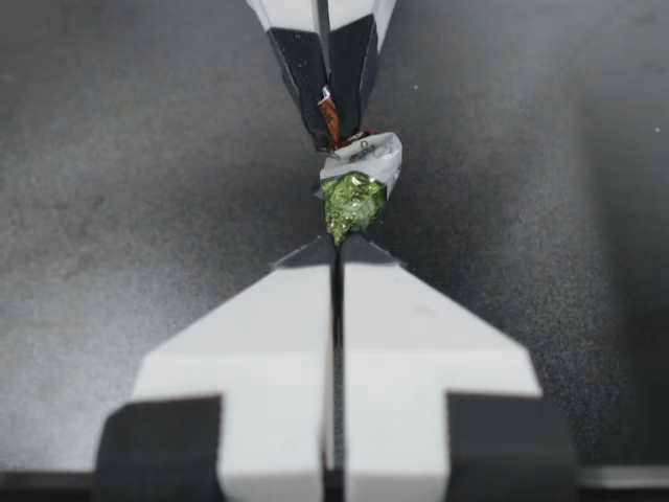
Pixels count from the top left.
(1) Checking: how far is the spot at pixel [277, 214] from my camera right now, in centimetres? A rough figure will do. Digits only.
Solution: 41
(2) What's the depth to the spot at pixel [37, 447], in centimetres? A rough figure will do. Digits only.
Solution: 37
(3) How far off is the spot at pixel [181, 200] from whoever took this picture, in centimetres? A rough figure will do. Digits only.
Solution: 43
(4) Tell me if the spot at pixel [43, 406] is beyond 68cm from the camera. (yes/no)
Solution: no
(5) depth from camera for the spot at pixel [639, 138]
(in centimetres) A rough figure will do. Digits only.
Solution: 41
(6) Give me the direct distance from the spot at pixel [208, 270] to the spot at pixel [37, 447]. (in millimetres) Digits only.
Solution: 136
